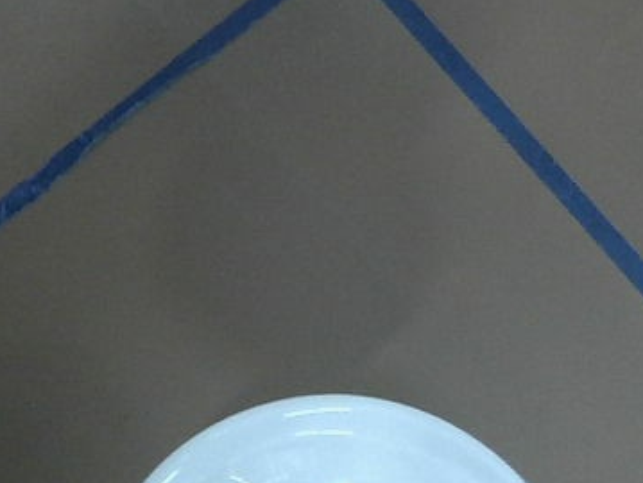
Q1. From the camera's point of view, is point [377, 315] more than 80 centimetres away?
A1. No

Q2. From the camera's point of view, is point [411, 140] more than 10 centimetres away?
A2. Yes

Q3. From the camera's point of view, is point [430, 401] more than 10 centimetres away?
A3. Yes

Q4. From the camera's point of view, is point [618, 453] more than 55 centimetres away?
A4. No

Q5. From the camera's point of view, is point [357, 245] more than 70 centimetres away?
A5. No

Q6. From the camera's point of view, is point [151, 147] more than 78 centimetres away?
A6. No

